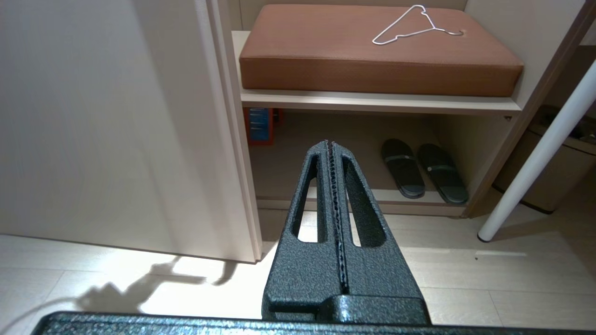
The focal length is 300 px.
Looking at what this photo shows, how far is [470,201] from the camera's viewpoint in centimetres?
95.6

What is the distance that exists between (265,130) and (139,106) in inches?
24.78

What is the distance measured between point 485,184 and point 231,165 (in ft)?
2.482

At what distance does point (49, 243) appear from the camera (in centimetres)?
94.9

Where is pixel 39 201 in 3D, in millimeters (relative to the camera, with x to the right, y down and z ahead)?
(-706, 96, 817)

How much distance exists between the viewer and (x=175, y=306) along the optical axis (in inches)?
31.94

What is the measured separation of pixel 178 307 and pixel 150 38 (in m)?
0.684

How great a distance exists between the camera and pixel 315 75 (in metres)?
0.754

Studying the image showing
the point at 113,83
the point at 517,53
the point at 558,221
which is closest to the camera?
the point at 113,83

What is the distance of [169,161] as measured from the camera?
647mm

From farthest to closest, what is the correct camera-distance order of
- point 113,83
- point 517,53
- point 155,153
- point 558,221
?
point 558,221, point 517,53, point 155,153, point 113,83

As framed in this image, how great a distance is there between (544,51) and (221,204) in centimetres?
80.9

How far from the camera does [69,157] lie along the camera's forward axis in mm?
679

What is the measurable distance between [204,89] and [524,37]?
763 millimetres

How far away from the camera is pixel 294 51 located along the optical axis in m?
0.743

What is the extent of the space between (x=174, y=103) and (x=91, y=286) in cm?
66.0

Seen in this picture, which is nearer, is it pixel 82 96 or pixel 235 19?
pixel 82 96

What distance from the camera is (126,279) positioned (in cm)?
86.5

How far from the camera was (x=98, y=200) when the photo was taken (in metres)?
0.778

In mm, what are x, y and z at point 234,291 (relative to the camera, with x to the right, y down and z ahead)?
(-178, 350, 840)

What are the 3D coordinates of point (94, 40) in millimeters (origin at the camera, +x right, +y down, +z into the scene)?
(-327, -203, 482)

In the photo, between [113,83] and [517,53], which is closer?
[113,83]

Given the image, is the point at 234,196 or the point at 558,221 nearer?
the point at 234,196
